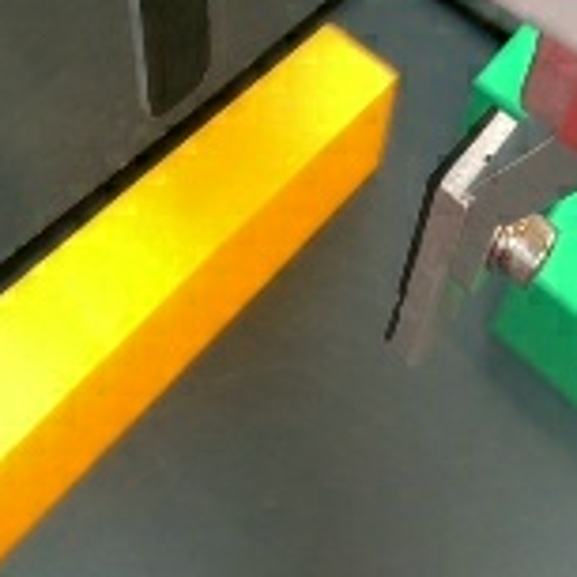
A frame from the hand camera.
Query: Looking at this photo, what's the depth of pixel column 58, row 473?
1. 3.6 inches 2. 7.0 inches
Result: 2.
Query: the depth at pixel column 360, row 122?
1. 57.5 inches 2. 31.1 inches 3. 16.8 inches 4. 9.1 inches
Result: 4.
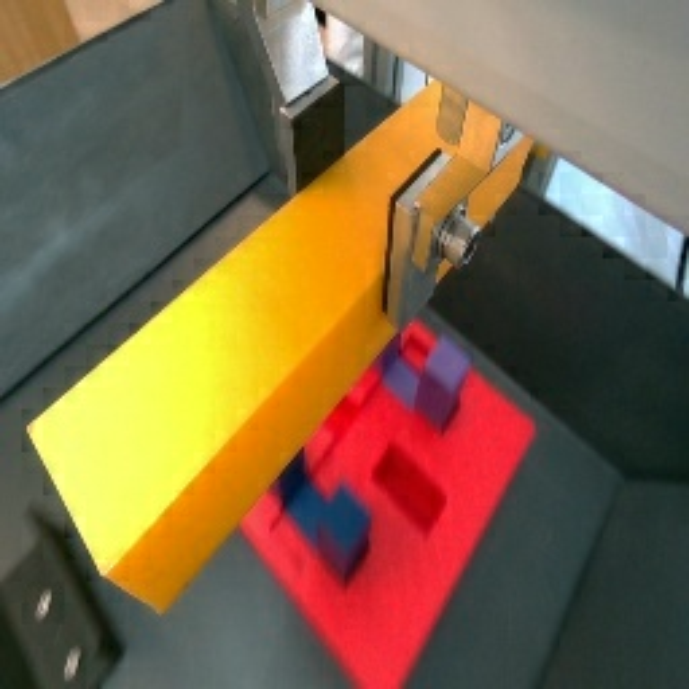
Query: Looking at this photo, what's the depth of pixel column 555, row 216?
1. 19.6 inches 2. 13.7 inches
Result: 2.
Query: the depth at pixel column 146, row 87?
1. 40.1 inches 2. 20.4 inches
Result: 2.
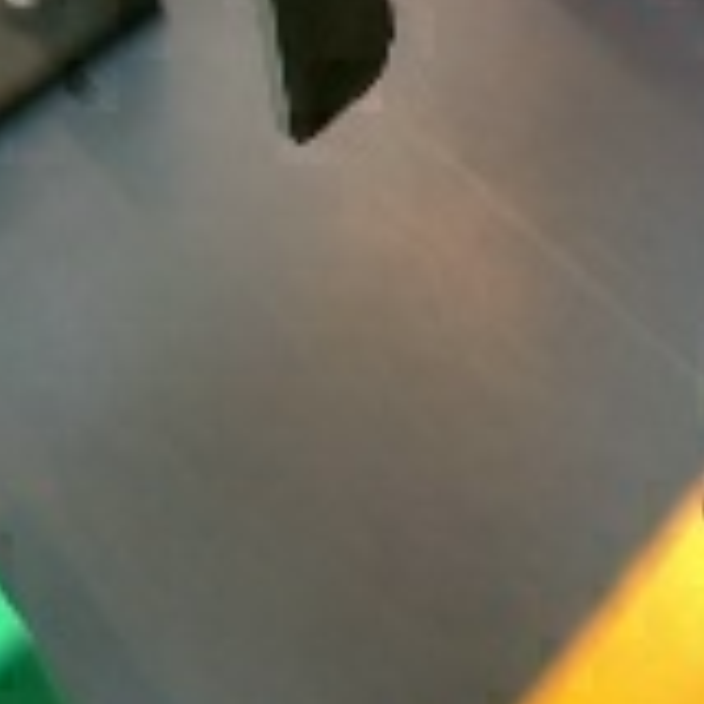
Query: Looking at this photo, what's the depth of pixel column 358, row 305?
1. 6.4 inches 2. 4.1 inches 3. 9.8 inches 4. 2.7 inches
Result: 3.
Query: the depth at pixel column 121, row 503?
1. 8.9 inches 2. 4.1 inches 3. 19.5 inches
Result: 1.
